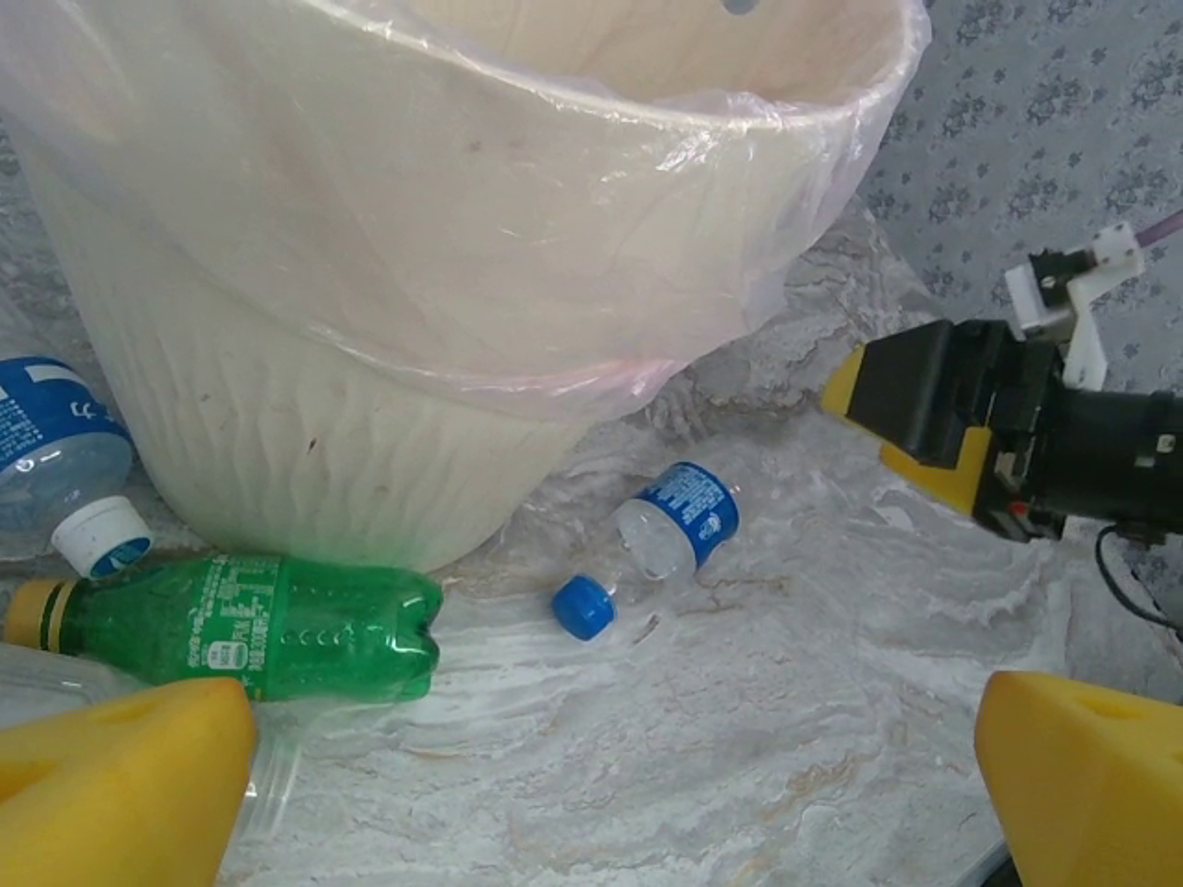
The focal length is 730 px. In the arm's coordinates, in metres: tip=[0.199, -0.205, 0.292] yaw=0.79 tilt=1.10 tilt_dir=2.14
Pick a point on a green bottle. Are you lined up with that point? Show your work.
Green bottle: pixel (285, 627)
Where the gripper would land if it went straight down: (348, 873)
Offset right in the picture: about -0.047 m
Offset up in the picture: about 0.080 m
Picture right, in the arm's axes = (cos(yaw), sin(yaw)) = (cos(0.79), sin(0.79)) = (0.704, 0.710)
Picture up, in the arm's axes = (-sin(yaw), cos(yaw)) = (-0.710, 0.704)
Move = offset right * picture right + offset up * picture up = -0.047 * (0.704, 0.710) + 0.080 * (-0.710, 0.704) = (-0.090, 0.023) m
Target = tip + move = (0.199, -0.205) + (-0.090, 0.023) = (0.109, -0.182) m
Length of the move = sqrt((-0.090)^2 + 0.023^2) = 0.093 m
Lined up (within 0.02 m)? 0.093 >= 0.02, so no
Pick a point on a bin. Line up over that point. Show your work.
Bin: pixel (383, 244)
Where the gripper would land if it went straight down: (348, 873)
Offset right in the picture: about -0.042 m, ignoring height (the point only appears right of the landing spot because of the viewpoint)
Offset up in the picture: about 0.091 m
Picture right, in the arm's axes = (cos(yaw), sin(yaw)) = (cos(0.79), sin(0.79)) = (0.704, 0.710)
Picture up, in the arm's axes = (-sin(yaw), cos(yaw)) = (-0.710, 0.704)
Move = offset right * picture right + offset up * picture up = -0.042 * (0.704, 0.710) + 0.091 * (-0.710, 0.704) = (-0.094, 0.034) m
Target = tip + move = (0.199, -0.205) + (-0.094, 0.034) = (0.105, -0.171) m
Length of the move = sqrt((-0.094)^2 + 0.034^2) = 0.100 m
Already lined up (within 0.02 m)? 0.100 >= 0.02, so no
